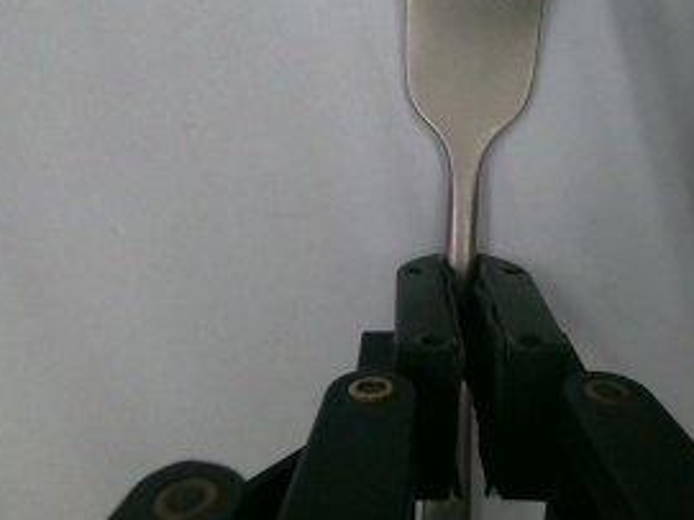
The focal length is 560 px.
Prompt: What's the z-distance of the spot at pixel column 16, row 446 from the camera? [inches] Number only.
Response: 4.8

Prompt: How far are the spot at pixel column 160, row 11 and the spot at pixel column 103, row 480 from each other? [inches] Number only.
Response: 3.7

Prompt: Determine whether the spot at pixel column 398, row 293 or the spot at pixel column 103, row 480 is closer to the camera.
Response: spot at pixel column 398, row 293

